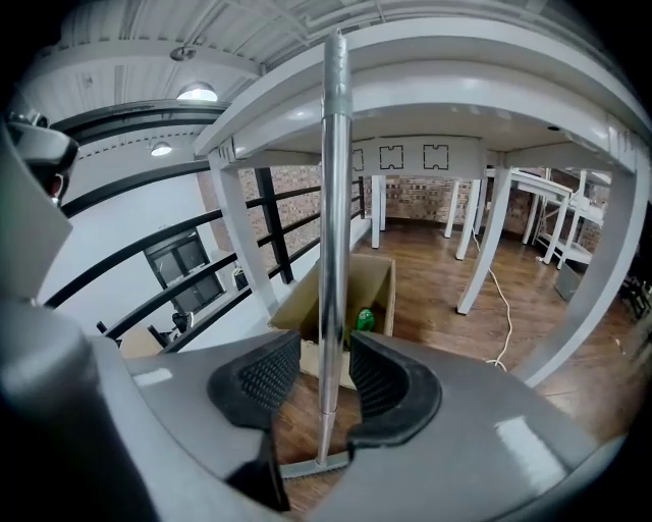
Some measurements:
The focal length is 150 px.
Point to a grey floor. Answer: not in frame
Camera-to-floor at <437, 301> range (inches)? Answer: about 26.9 inches
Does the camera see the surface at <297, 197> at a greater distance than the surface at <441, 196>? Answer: yes
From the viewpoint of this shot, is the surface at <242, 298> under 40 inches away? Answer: yes
